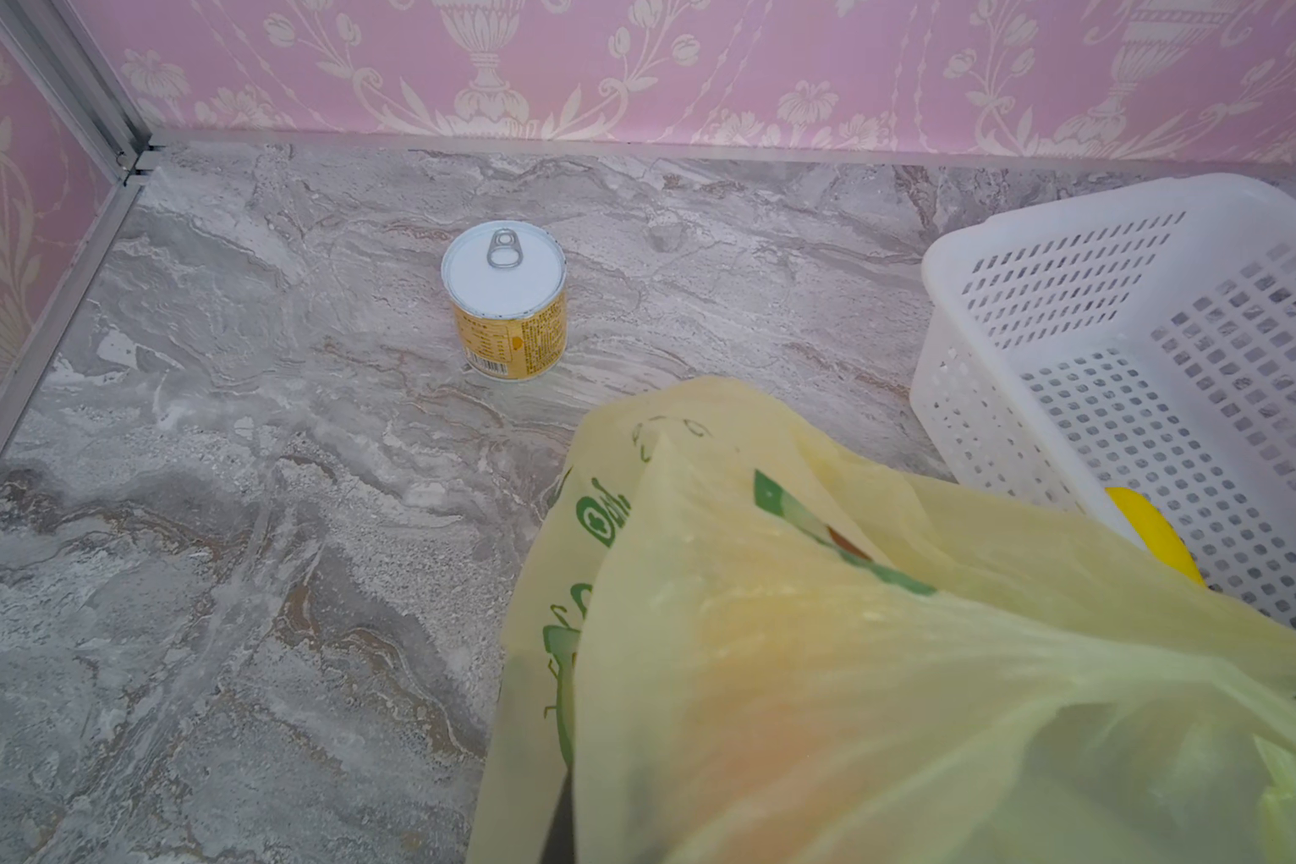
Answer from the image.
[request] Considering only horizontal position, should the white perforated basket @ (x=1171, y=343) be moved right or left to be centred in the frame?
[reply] left
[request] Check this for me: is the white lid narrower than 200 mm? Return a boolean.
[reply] true
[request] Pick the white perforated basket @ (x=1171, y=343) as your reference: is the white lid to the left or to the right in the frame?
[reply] left
